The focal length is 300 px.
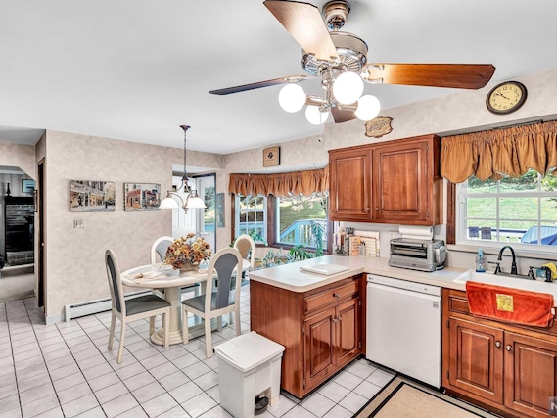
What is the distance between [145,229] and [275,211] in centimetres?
228

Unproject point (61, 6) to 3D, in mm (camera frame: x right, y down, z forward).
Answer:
(-1024, -956, 1417)

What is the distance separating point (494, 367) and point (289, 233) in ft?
12.4

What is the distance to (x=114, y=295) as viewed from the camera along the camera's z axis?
297 centimetres

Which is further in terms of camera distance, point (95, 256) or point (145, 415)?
point (95, 256)

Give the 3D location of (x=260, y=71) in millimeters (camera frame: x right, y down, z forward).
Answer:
(-122, -959, 2089)

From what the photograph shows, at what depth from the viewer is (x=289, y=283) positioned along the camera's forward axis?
2.25 metres

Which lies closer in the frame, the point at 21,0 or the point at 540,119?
the point at 21,0

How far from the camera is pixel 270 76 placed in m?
2.17

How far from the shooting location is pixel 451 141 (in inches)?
105

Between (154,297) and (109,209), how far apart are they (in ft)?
5.45

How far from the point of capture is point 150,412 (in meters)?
2.15

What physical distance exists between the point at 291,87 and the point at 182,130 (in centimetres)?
274

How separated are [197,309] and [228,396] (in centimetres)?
111

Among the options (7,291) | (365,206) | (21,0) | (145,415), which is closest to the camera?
(21,0)

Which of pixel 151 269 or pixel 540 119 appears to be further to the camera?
pixel 151 269

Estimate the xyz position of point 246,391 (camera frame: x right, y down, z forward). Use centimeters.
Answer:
(-21, 121, 199)

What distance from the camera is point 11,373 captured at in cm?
267

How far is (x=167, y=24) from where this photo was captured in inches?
61.7

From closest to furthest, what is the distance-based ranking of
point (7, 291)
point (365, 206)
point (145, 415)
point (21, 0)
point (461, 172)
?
1. point (21, 0)
2. point (145, 415)
3. point (461, 172)
4. point (365, 206)
5. point (7, 291)

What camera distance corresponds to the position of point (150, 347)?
10.3 feet

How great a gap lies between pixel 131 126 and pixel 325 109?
282 cm

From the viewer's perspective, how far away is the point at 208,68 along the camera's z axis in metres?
2.05
